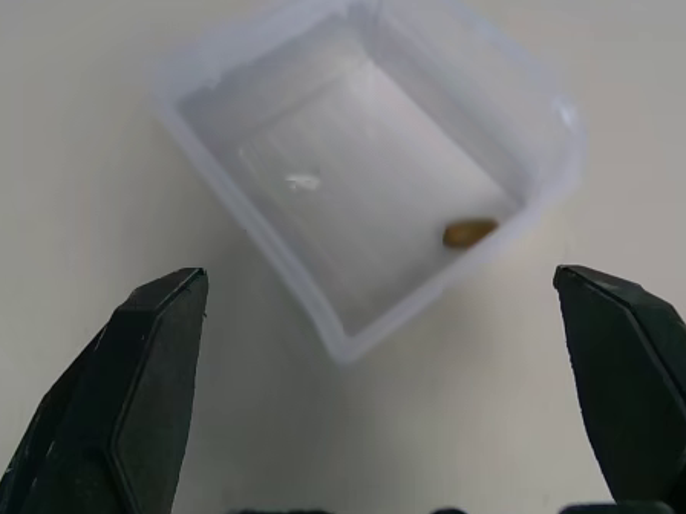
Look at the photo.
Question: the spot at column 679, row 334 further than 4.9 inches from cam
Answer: no

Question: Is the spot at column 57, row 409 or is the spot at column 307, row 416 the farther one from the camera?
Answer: the spot at column 307, row 416

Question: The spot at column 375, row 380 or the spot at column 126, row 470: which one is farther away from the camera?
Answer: the spot at column 375, row 380

